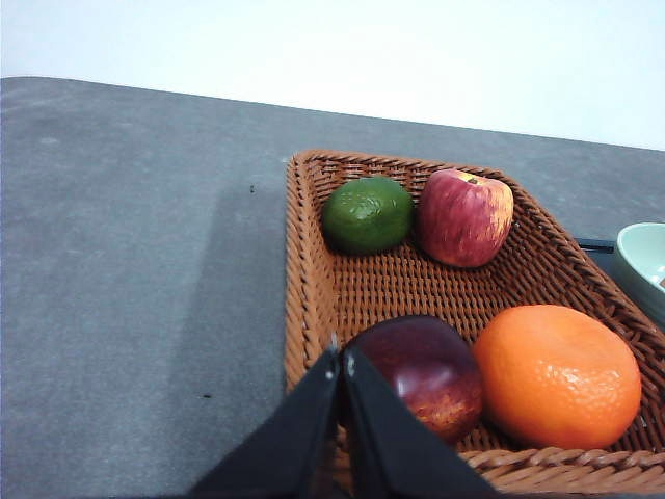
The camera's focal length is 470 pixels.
Comparing how far the basket and the orange are from the camera, the nearer is the orange.
Seen from the camera, the dark red fruit lies at a depth of 19.6 cm.
The dark red fruit at (420, 372) lies at a distance from the red apple at (463, 218) of about 16.5 cm.
